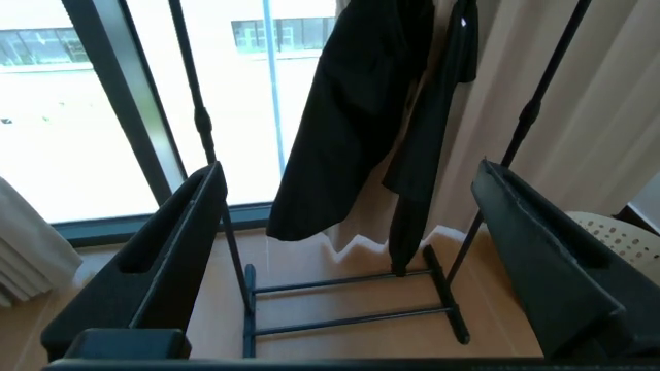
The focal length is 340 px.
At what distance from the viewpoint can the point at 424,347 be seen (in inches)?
46.29

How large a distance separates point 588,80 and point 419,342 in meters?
0.997

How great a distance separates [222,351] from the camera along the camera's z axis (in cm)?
123.0

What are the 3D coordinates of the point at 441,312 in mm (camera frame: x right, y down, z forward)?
(447, 492, 1279)

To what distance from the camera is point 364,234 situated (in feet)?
4.714

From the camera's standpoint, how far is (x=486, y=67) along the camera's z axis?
0.901m

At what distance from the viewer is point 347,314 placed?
4.134 ft

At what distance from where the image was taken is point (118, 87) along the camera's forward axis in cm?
131.1

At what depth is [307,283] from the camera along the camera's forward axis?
4.429ft

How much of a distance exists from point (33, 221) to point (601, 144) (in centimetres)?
212.8

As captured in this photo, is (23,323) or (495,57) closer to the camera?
(495,57)

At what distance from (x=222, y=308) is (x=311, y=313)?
1.312ft

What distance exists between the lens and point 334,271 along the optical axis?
140.5cm

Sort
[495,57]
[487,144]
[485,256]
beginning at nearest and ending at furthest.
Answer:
[495,57] → [487,144] → [485,256]

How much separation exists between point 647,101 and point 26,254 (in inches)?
89.36

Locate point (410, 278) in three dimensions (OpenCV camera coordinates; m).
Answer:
(0.349, 0.385, 1.373)

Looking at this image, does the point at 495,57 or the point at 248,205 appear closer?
the point at 495,57

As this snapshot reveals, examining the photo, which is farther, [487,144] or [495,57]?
[487,144]

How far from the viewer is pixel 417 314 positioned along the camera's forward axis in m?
1.251

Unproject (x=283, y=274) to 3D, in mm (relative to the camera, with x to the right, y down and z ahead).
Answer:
(-183, 374, 1402)

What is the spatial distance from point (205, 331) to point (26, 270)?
77.7 centimetres

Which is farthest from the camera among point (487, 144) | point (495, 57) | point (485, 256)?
point (485, 256)

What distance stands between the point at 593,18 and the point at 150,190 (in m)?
1.810
